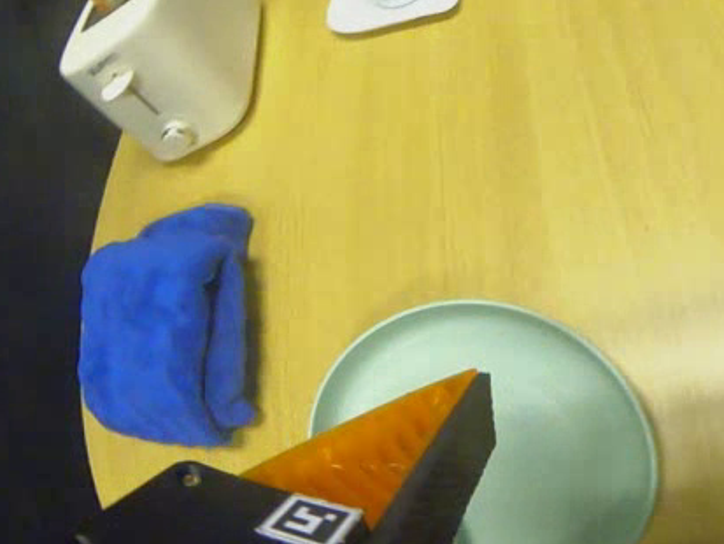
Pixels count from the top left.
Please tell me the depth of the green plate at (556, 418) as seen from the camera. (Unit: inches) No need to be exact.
around 11 in
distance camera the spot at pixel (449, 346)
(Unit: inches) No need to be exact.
around 13 in
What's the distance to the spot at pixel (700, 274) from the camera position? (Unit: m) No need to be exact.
around 0.28 m
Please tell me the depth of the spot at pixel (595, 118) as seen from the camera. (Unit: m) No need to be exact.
around 0.34 m
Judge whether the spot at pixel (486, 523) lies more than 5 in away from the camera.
yes
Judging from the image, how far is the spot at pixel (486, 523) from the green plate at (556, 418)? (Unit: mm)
around 85 mm
